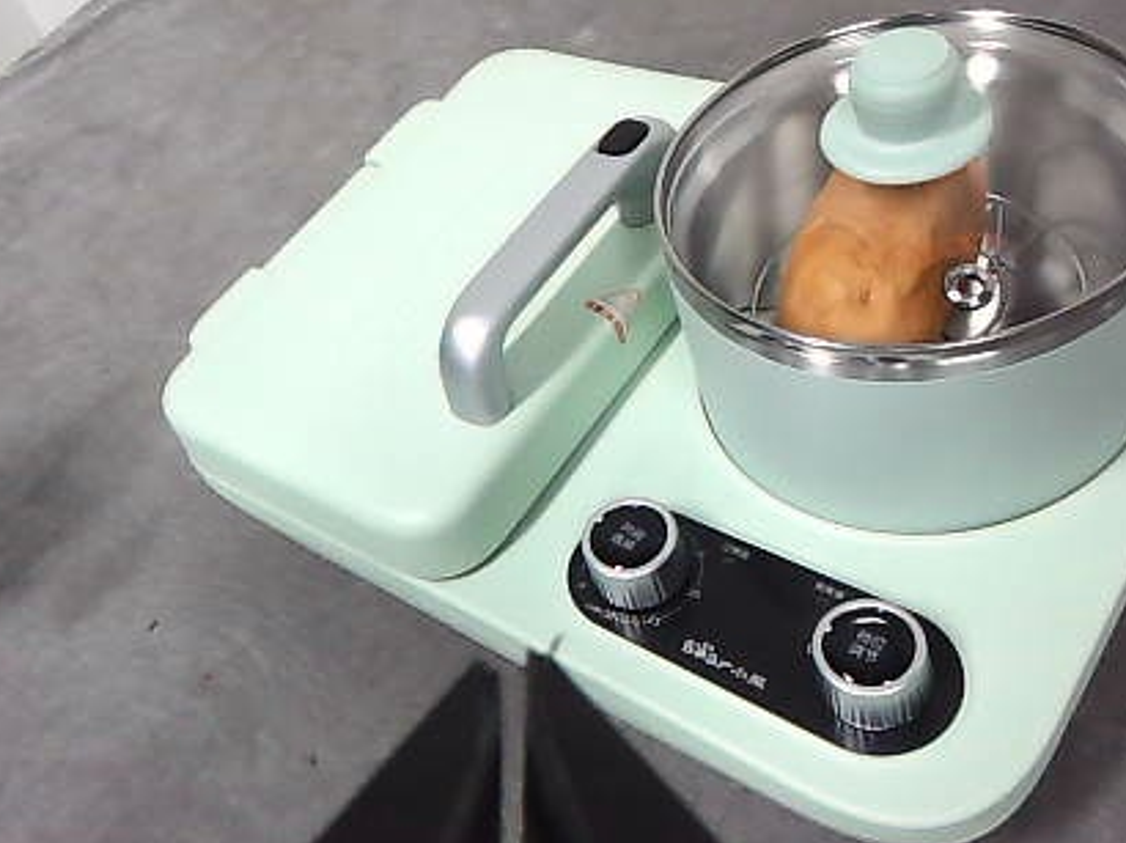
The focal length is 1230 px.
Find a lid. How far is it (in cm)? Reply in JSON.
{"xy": [1083, 163], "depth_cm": 39.7}
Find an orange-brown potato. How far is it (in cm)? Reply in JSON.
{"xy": [877, 245], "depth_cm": 38.0}
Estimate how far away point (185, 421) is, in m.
0.490
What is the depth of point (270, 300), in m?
0.518
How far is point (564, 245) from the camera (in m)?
0.444
